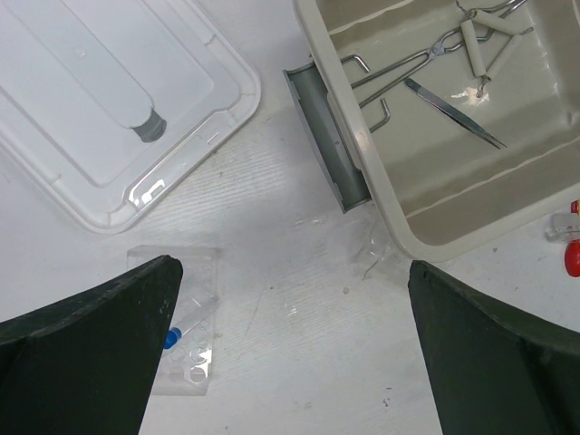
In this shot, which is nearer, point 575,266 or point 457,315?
point 457,315

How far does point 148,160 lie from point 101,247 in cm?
9.6

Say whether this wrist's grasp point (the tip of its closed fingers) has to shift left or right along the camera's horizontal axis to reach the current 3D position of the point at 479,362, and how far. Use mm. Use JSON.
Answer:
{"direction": "right", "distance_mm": 42}

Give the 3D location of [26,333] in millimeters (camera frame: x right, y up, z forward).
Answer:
(-51, -23, 77)

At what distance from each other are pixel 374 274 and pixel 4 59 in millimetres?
404

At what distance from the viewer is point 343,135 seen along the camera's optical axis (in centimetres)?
25.3

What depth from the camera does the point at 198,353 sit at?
39.6 cm

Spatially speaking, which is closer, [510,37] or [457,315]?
[457,315]

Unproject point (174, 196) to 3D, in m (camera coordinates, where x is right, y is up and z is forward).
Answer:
(-0.112, 0.021, 0.386)

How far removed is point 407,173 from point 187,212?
0.737 feet

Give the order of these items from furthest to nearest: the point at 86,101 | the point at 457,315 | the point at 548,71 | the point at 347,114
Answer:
the point at 548,71 > the point at 86,101 > the point at 347,114 > the point at 457,315

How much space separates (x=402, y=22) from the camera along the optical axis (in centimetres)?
38.1

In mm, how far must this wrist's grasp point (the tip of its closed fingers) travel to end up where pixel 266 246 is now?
246

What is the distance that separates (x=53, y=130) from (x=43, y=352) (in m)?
0.36

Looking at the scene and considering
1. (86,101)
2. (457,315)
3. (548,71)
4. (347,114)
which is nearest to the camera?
(457,315)

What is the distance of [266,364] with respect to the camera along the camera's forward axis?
0.40 meters

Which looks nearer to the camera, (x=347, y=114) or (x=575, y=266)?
(x=347, y=114)

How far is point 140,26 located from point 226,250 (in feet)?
0.74

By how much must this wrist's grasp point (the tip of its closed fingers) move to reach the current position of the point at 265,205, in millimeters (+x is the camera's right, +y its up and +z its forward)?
(-25, 31, 243)

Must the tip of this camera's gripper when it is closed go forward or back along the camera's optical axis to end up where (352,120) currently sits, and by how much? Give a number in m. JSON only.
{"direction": "forward", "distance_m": 0.098}

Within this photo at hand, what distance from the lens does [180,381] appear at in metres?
0.40

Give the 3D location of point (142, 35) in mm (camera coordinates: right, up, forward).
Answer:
(-138, 170, 373)

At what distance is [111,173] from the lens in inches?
14.87

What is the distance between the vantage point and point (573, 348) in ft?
0.21

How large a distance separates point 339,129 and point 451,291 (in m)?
0.17

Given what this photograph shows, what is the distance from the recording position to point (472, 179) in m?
0.40
